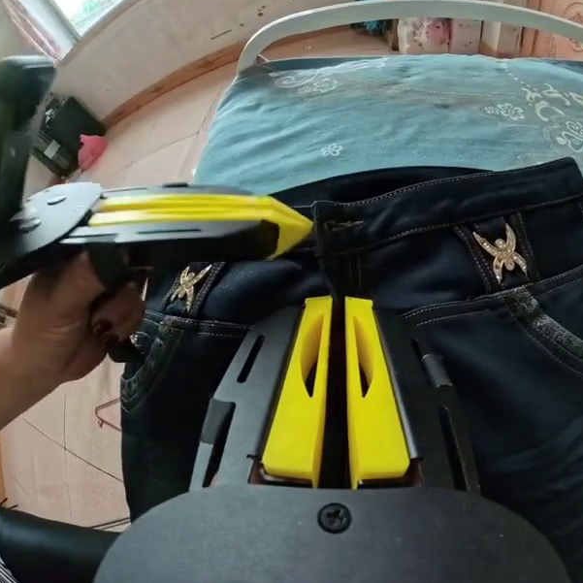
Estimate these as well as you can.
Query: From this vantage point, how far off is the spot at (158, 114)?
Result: 186.3 centimetres.
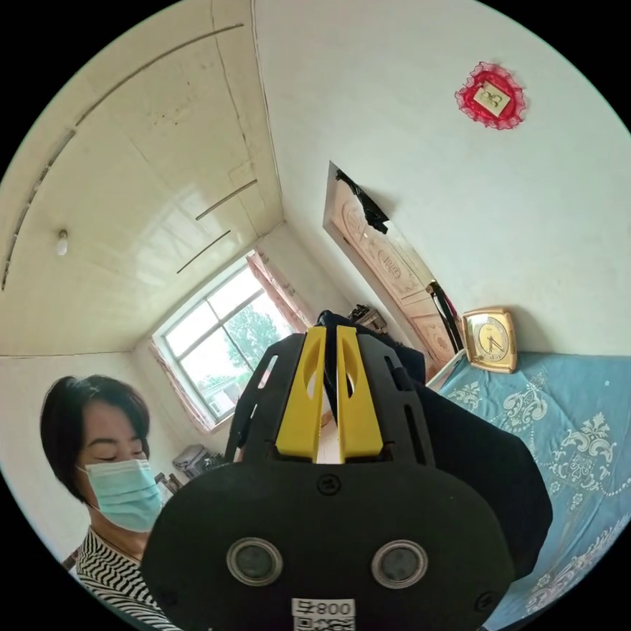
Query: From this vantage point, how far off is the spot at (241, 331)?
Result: 350.3 centimetres.
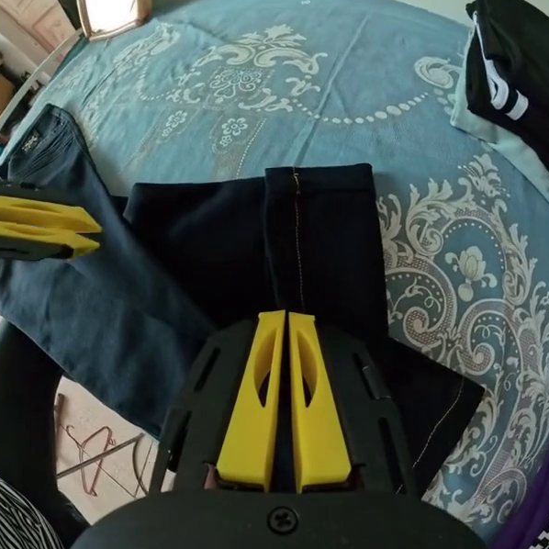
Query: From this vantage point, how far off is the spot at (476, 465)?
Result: 15.7 centimetres.
